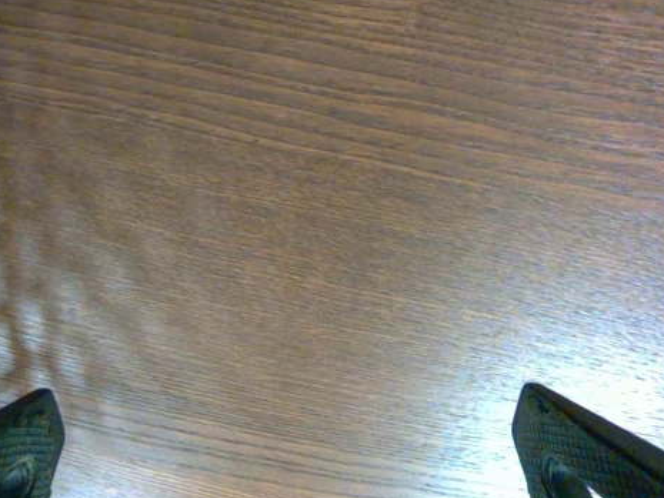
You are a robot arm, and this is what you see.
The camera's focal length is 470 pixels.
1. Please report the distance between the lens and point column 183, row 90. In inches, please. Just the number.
7.3
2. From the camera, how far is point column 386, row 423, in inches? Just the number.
8.6
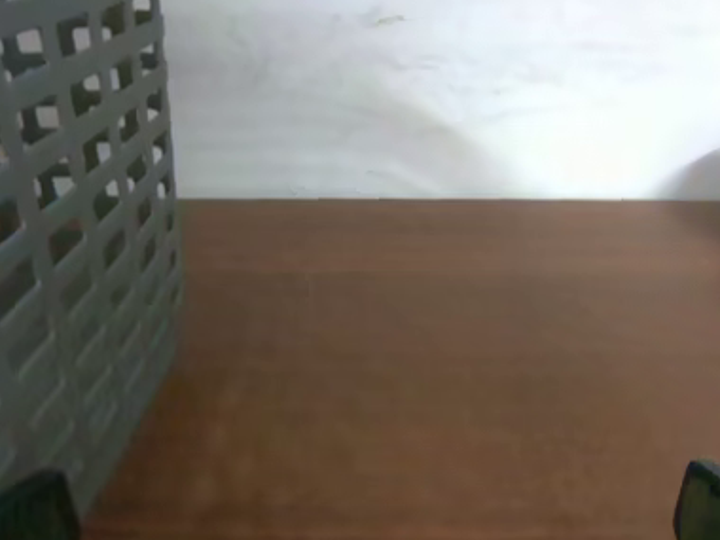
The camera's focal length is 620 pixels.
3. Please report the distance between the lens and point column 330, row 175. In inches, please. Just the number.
25.1
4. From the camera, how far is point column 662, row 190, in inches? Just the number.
23.9
